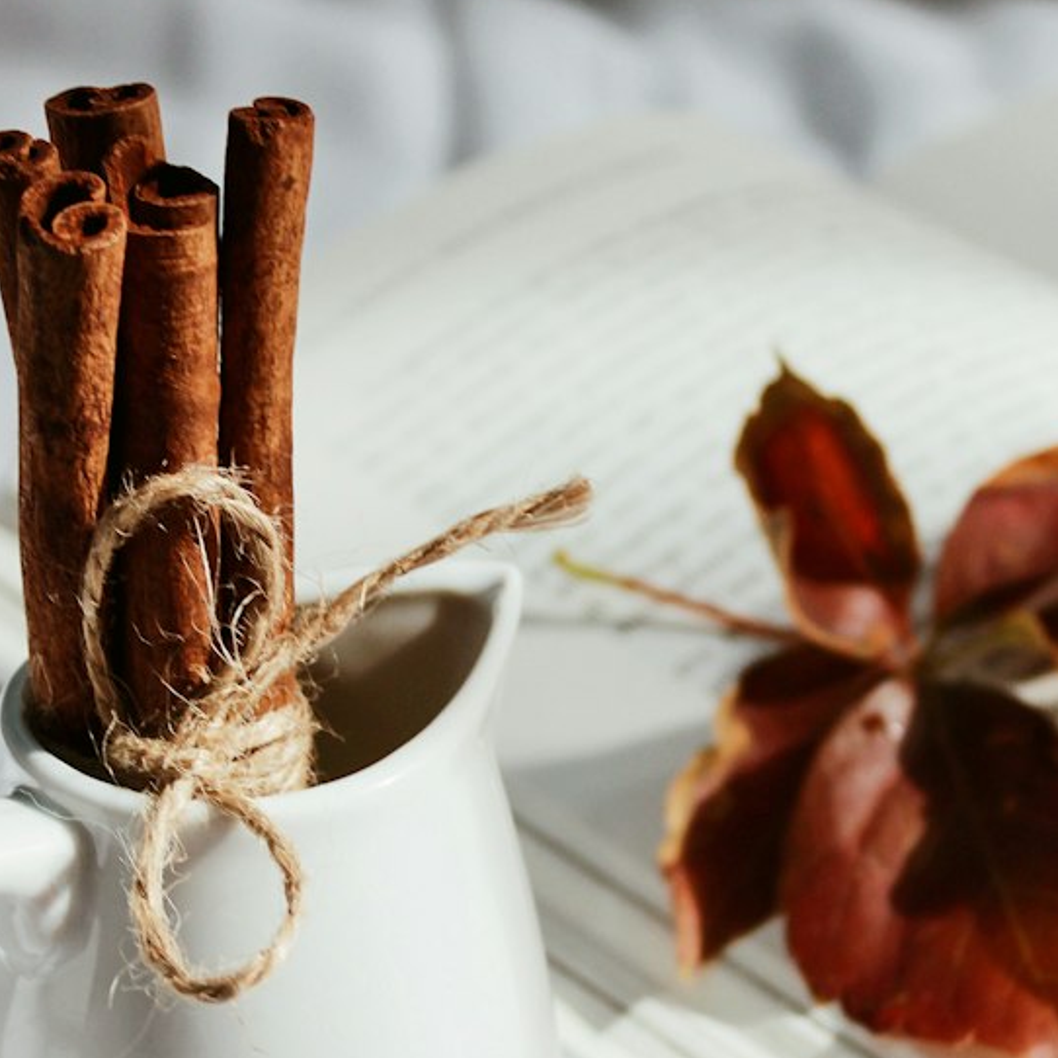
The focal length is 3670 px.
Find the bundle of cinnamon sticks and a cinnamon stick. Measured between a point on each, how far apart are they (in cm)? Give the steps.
Bundle of cinnamon sticks: at (145, 373), depth ≈ 40.0 cm
Cinnamon stick: at (63, 426), depth ≈ 39.5 cm
Difference across the image ≈ 1.1 cm
Depth difference = 40.0 - 39.5 = 0.5 cm
Total distance = √(difference across the image² + depth difference²) = √(1.1² + 0.5²) = 1.2 cm
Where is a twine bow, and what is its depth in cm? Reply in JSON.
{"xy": [237, 695], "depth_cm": 40.1}
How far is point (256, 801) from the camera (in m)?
0.40
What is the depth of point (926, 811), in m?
0.53
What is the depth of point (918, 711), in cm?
54.7
